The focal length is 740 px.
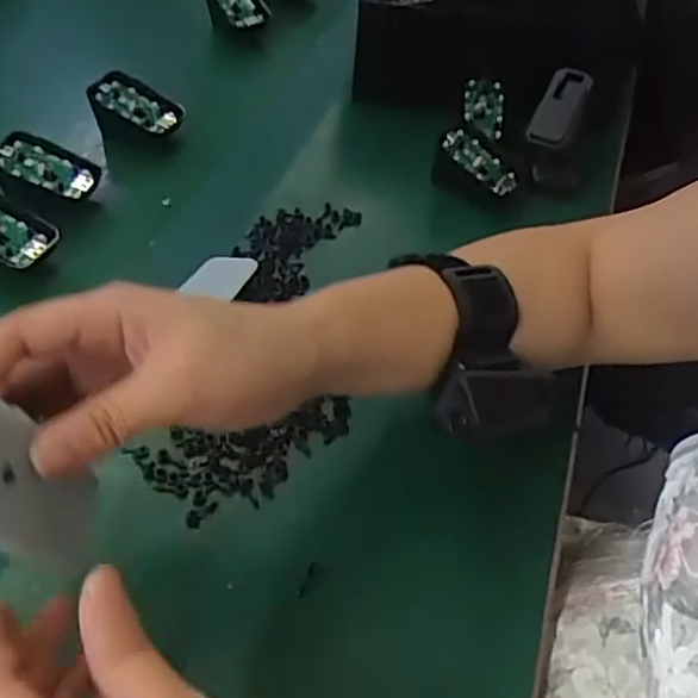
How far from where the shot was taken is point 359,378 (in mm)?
330

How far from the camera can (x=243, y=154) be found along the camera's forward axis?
101.3cm

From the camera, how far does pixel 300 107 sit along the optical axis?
93.4 centimetres

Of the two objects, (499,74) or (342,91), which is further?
(342,91)

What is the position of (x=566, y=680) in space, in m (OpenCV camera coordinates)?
(0.100, 0.153, 0.340)

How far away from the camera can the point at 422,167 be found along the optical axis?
595 millimetres

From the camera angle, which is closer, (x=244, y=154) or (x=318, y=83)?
(x=318, y=83)

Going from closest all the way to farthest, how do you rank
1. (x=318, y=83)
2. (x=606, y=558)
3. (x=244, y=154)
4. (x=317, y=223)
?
(x=606, y=558) < (x=317, y=223) < (x=318, y=83) < (x=244, y=154)

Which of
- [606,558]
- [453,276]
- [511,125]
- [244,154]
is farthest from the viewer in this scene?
[244,154]

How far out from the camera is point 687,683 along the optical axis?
0.751 feet

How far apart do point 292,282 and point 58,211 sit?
172 mm

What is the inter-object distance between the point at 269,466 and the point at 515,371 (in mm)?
138

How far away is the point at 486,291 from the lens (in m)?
0.357

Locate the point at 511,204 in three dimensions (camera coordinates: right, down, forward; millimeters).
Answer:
(121, -108, 552)

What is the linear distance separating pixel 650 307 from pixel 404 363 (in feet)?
0.419

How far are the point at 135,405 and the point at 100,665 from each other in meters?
0.086

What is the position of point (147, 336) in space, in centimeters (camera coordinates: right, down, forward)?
(-7.4, -0.5, 27.2)

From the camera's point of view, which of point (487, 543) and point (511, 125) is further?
point (511, 125)

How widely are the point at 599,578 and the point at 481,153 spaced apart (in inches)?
12.43

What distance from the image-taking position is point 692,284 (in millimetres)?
352

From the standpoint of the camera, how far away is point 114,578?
9.37 inches

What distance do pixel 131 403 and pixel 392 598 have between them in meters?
0.171

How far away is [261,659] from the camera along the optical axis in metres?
0.331
